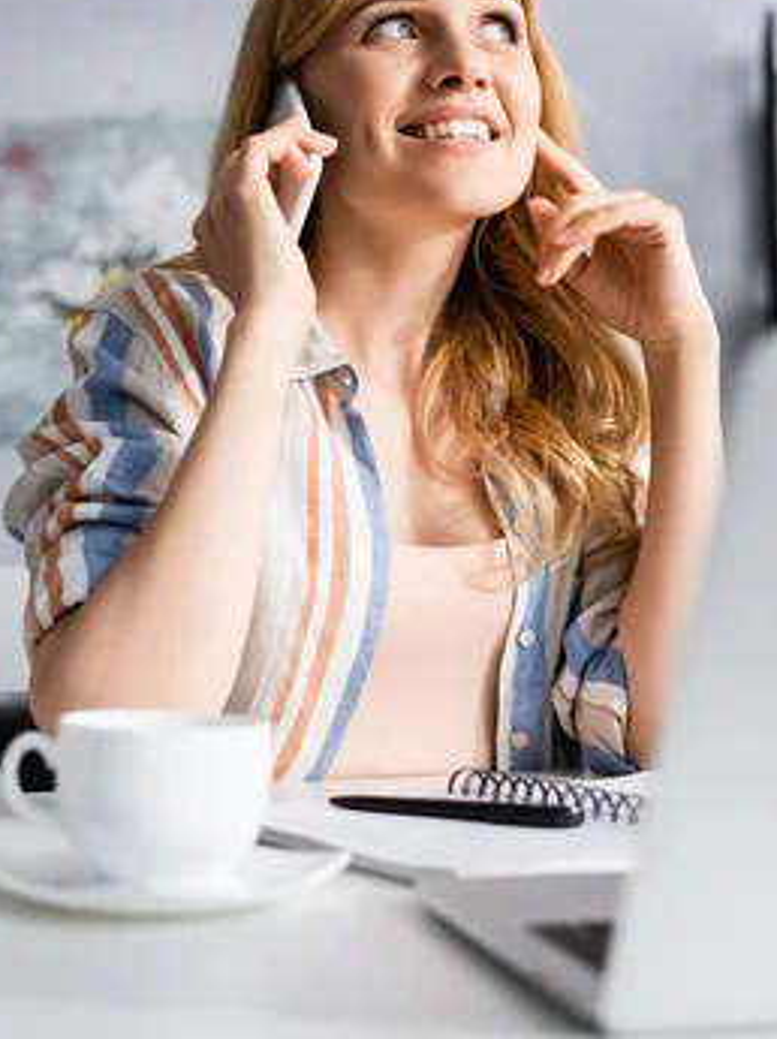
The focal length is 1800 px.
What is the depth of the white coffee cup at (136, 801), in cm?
63.4
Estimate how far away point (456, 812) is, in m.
0.830
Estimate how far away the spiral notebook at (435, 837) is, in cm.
79.1
